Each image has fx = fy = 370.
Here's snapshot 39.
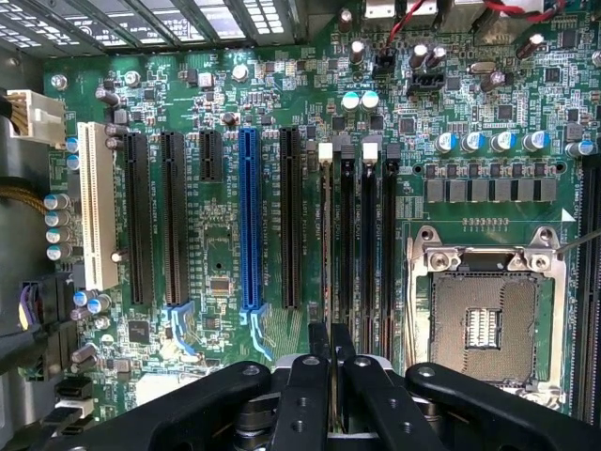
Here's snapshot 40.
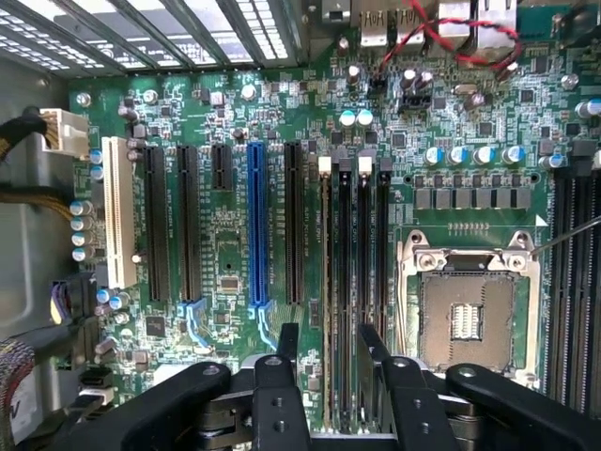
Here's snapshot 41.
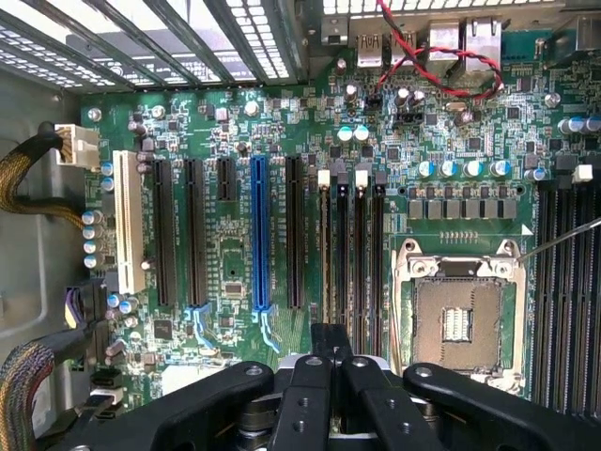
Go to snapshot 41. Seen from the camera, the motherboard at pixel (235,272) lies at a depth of 9.1 inches.
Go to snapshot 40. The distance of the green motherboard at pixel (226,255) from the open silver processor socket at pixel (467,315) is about 5.6 inches.
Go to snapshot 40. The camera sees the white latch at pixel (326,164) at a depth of 7.5 inches.
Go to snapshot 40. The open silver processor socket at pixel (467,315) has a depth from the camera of 8.1 inches.
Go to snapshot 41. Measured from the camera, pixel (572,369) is 8.4 inches away.
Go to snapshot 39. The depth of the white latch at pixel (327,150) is 6.7 inches.
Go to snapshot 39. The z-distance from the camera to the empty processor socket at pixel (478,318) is 7.2 inches.
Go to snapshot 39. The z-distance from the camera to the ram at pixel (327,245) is 7.3 inches.
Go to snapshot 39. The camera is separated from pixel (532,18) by 5.9 inches.
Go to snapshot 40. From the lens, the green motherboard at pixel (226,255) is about 8.6 inches away.
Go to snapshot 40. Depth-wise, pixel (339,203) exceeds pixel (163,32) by 1.6 inches.
